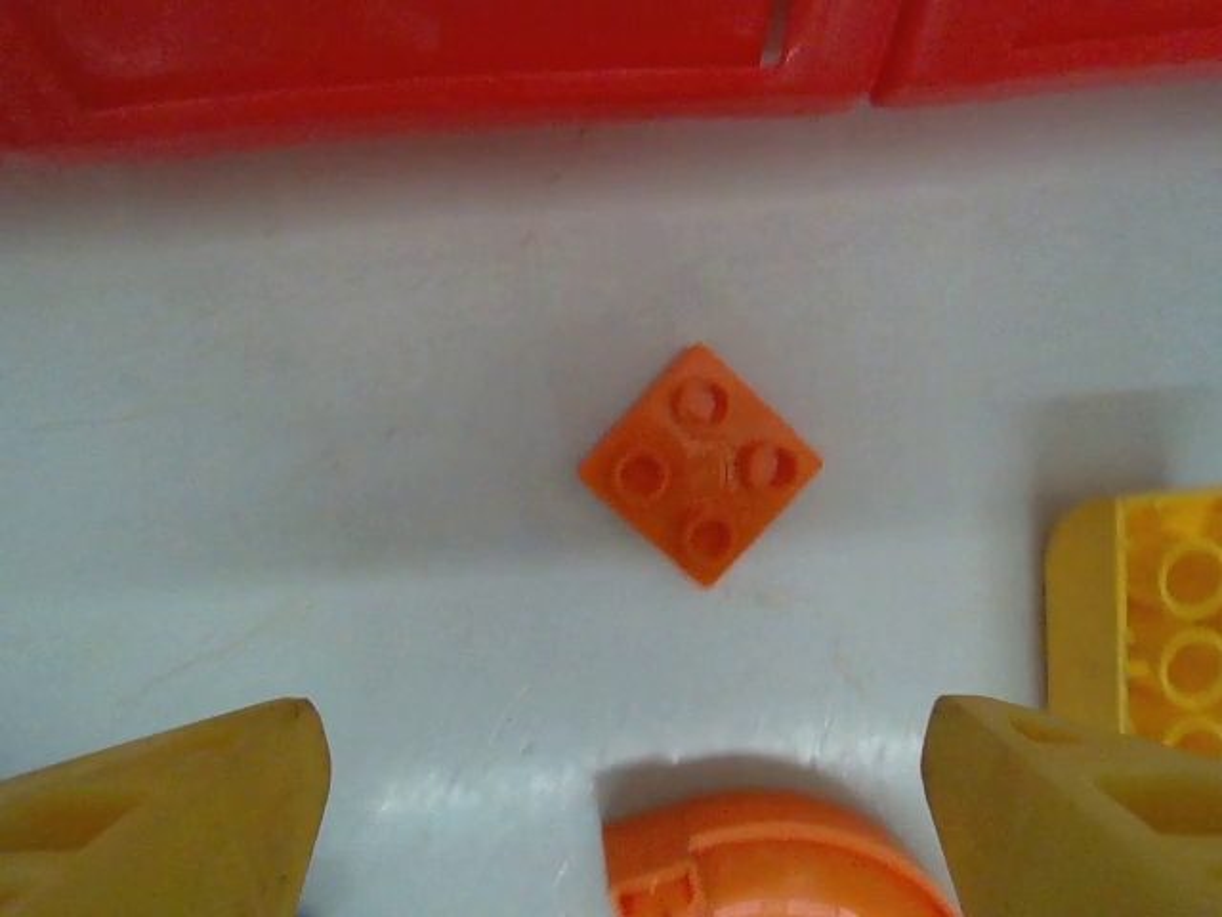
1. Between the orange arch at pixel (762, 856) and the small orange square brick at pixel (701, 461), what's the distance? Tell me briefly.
It comes to 7.3 cm.
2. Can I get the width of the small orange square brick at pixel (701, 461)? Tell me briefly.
Around 3.2 cm, I'd say.
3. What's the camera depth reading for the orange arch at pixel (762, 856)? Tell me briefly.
13.6 cm from the camera.
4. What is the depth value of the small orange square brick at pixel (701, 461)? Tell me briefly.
Its depth is about 12.9 cm.
